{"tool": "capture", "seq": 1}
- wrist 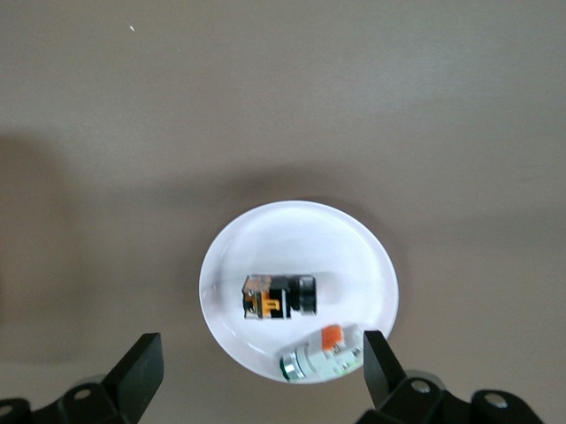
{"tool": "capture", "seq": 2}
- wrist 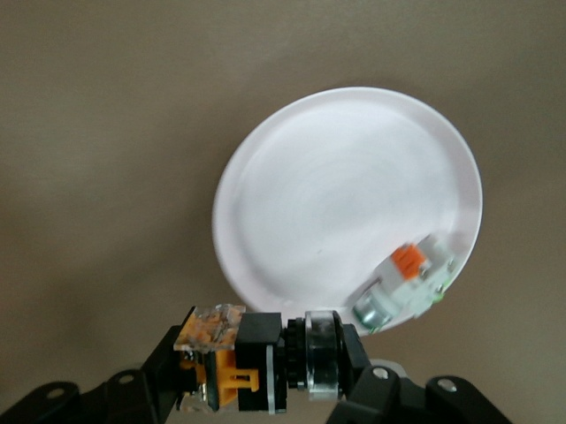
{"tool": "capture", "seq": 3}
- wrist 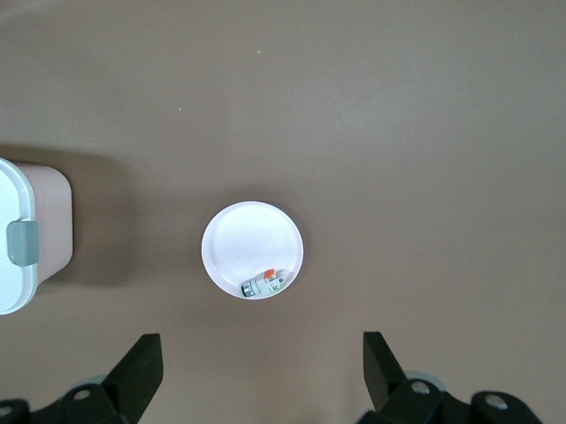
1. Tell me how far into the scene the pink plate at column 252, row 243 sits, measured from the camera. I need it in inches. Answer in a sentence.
I'd estimate 24.8 in.
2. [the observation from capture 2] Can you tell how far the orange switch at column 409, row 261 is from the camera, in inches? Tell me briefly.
9.6 in.
